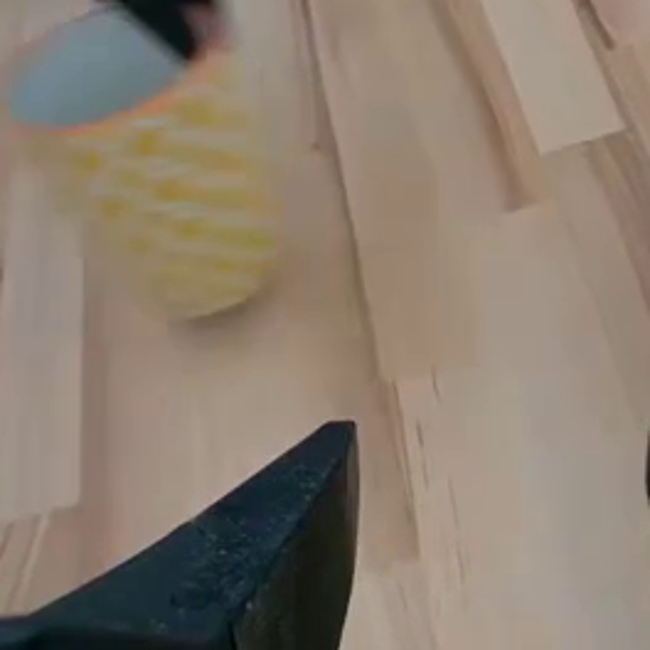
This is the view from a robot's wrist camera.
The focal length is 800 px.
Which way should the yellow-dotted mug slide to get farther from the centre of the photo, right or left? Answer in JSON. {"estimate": "left"}
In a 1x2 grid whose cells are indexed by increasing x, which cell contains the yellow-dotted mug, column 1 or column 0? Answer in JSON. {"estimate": "column 0"}
